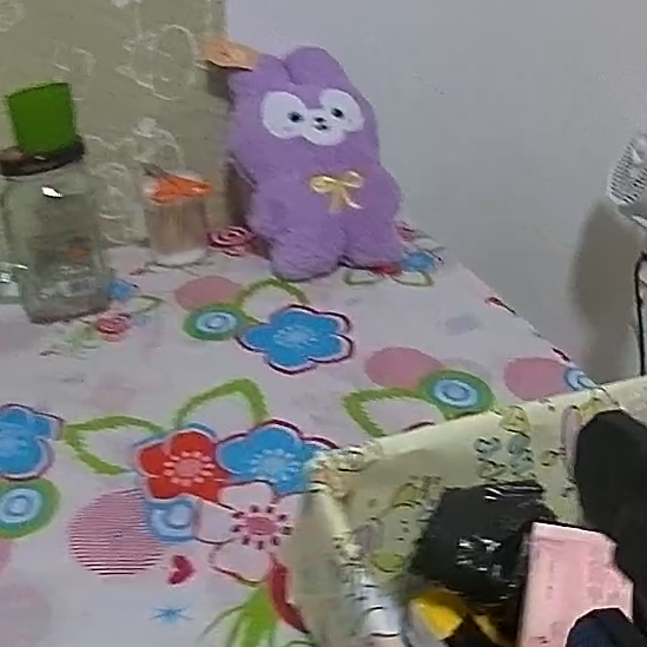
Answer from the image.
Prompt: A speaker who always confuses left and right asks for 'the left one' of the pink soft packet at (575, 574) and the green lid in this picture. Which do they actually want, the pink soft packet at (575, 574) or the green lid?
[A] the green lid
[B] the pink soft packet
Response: B

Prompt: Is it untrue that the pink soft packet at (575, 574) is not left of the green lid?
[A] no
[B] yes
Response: A

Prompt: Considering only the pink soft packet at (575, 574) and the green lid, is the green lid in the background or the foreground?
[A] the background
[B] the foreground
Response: A

